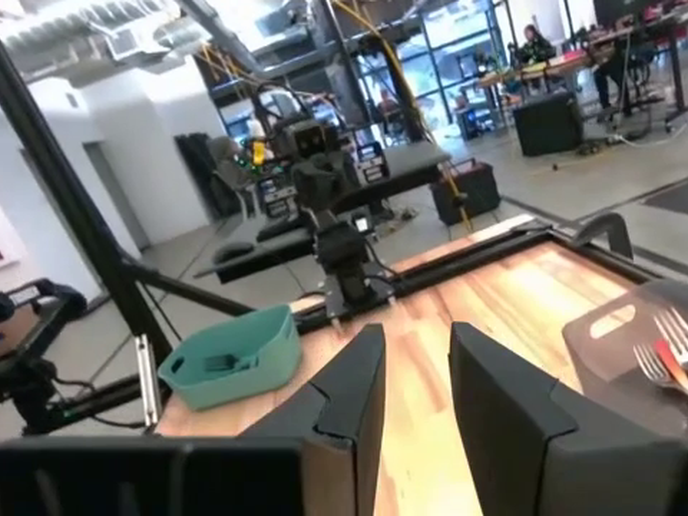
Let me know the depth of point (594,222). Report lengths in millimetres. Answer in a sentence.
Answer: The range from the camera to point (594,222) is 717 millimetres.
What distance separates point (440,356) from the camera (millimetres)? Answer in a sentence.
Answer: The camera is separated from point (440,356) by 617 millimetres.
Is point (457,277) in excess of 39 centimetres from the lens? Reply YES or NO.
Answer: YES.
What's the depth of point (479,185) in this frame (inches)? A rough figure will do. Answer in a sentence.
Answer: Along the camera's viewing axis, point (479,185) is 135 inches out.
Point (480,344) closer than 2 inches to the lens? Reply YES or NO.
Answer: NO.
